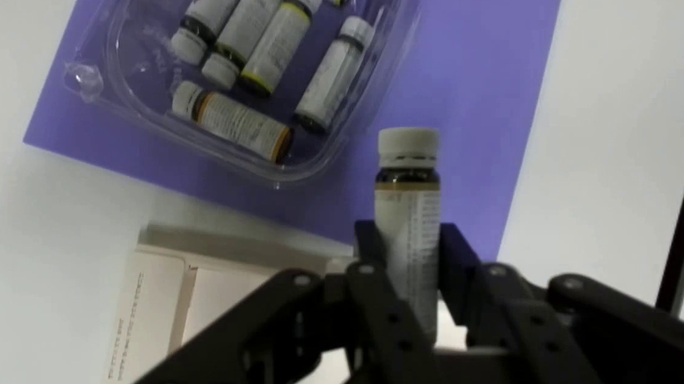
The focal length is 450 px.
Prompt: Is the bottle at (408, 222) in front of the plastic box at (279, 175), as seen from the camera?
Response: yes

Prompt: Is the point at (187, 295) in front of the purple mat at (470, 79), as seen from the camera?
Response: yes

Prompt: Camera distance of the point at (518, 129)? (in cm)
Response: approx. 32.7 centimeters

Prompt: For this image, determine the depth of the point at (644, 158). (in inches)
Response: approx. 13.2 inches

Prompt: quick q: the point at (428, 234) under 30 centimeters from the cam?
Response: yes

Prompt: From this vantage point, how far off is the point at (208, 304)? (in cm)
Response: approx. 28.6 centimeters

